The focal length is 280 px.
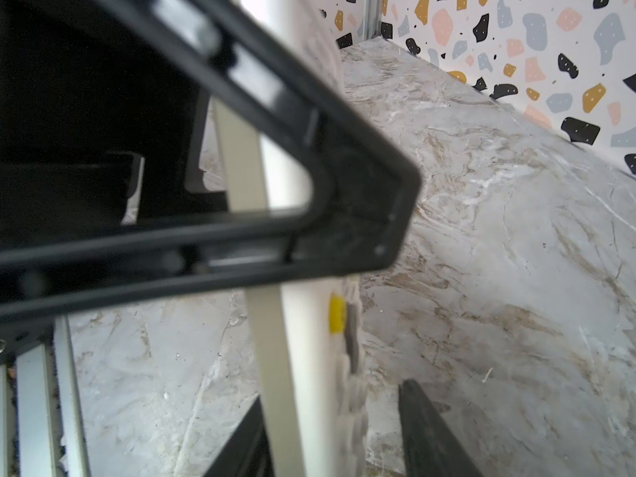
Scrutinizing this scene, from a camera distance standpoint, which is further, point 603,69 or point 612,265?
point 603,69

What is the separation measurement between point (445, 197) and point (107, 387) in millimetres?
421

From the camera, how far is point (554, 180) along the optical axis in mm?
387

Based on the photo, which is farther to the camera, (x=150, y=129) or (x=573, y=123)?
(x=573, y=123)

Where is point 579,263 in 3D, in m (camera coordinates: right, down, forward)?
(0.313, 0.028, 0.310)

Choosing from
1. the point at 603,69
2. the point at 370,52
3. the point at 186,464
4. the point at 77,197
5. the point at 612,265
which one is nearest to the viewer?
the point at 77,197

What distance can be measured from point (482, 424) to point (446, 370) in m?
0.046

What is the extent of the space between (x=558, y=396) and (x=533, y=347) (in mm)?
41

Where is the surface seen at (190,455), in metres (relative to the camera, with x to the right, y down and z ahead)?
(-0.101, 0.162, 0.237)

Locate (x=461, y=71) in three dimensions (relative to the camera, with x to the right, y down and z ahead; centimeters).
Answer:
(31.4, -34.1, 58.2)

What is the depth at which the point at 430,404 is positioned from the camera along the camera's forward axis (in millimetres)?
79

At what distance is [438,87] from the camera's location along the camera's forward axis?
1.788ft

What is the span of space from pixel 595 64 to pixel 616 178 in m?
0.171

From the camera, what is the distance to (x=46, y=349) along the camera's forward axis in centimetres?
29.7

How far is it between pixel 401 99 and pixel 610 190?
357 millimetres

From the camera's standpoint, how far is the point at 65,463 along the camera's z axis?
24.3 cm

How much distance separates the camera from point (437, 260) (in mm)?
322

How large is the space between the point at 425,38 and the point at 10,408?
2.765 feet

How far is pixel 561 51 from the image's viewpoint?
0.427 metres

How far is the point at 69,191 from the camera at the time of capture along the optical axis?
77 mm

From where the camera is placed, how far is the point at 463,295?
29.6 centimetres

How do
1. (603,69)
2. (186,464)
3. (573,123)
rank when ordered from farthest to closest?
(573,123), (603,69), (186,464)

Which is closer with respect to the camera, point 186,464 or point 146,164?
point 146,164
